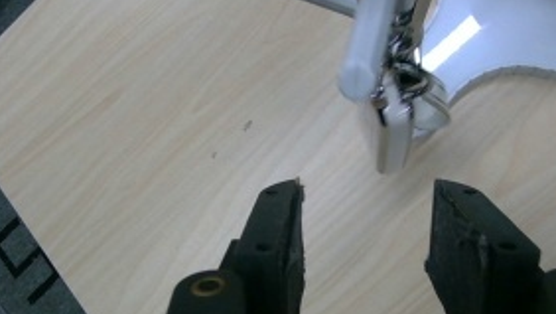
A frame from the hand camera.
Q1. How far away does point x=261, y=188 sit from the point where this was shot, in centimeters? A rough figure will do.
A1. 31 centimeters

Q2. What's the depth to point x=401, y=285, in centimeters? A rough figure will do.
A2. 27 centimeters

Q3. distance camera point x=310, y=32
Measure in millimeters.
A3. 314 millimeters

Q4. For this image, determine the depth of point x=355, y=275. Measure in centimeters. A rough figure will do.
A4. 28 centimeters

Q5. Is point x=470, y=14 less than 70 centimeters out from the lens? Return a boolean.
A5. True

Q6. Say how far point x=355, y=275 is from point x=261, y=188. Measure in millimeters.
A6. 91 millimeters

